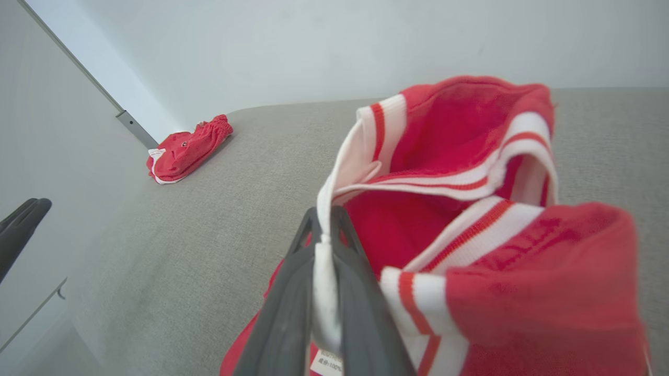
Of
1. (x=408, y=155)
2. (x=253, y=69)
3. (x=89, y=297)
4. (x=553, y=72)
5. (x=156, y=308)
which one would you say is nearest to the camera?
(x=408, y=155)

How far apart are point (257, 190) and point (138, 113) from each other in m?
1.035

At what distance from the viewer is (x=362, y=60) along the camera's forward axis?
52.7cm

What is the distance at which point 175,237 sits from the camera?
13.17 inches

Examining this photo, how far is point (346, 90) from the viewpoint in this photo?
595 mm

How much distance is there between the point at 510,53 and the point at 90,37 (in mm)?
1272

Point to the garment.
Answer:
(549, 292)

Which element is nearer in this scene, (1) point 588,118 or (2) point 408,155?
(2) point 408,155

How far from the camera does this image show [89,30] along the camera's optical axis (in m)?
0.839

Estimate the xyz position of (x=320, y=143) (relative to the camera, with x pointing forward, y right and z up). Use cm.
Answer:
(34.8, -1.9, 8.5)

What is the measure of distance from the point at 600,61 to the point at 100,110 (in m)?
1.356

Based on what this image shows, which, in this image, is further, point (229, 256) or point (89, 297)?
point (89, 297)

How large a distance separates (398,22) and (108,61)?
106.7 centimetres

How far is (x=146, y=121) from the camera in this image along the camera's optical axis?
40.83 inches

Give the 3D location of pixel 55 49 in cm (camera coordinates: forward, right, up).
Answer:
(76.2, -90.0, 50.4)

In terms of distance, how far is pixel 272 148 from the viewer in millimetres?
386

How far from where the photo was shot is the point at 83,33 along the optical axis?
0.829 metres

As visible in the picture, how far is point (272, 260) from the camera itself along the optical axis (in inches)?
9.74
